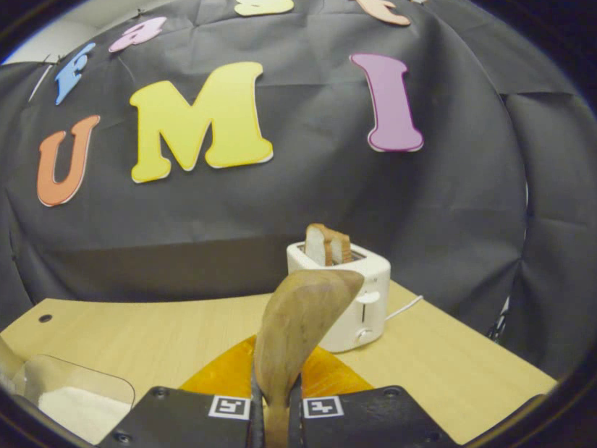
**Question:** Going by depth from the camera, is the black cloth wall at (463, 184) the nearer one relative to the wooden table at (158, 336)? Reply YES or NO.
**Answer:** NO

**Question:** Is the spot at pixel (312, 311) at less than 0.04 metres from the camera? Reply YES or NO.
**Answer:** NO

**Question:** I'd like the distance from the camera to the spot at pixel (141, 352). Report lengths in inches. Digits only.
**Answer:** 11.9

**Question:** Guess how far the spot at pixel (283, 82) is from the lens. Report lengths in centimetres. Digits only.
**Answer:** 46.5

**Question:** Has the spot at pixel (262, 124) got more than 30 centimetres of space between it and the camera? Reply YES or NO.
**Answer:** YES

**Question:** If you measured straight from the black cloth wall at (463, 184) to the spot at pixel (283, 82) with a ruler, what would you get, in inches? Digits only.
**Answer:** 22.0

